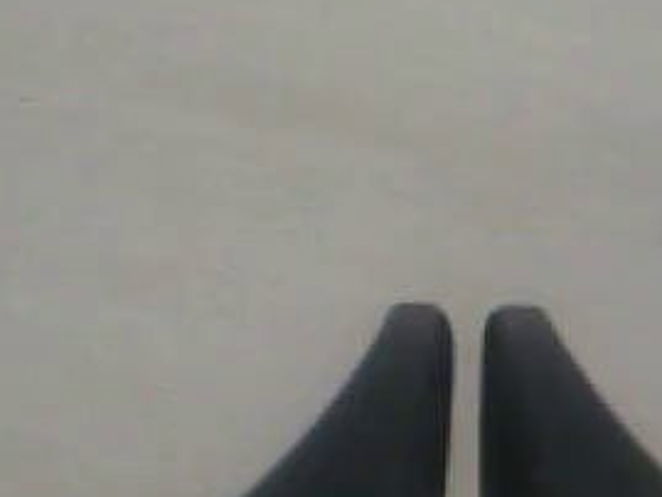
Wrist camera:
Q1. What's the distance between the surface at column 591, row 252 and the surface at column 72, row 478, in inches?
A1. 6.9

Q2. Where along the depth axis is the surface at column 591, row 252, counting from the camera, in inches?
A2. 15.6

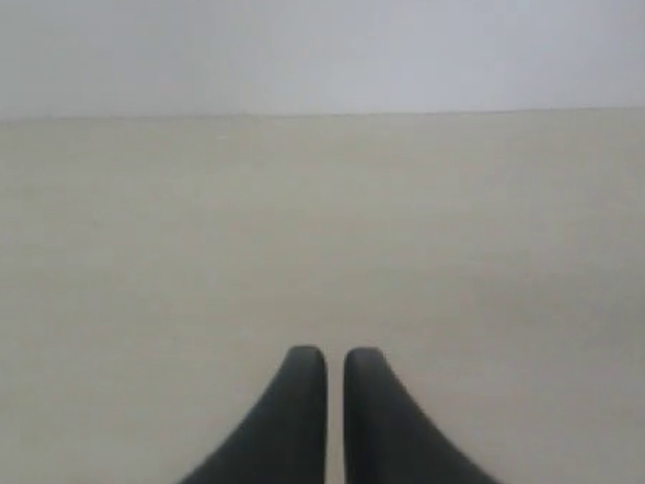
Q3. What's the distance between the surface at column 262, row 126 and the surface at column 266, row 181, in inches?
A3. 4.7

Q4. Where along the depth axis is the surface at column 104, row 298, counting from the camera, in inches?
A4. 18.9

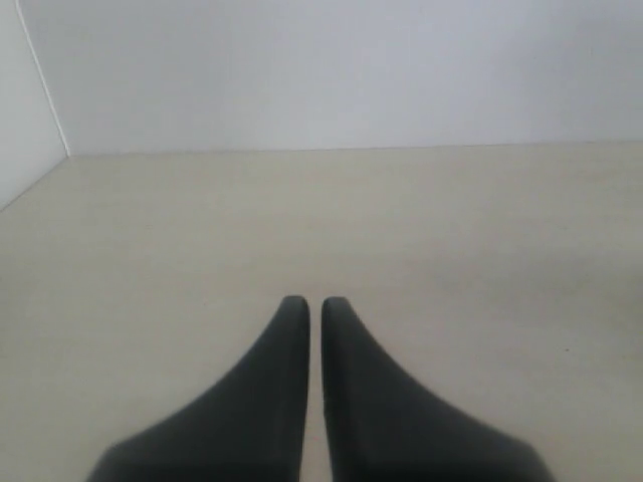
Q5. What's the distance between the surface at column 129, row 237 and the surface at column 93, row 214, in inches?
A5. 3.4

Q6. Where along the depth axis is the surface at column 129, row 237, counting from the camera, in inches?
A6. 21.4

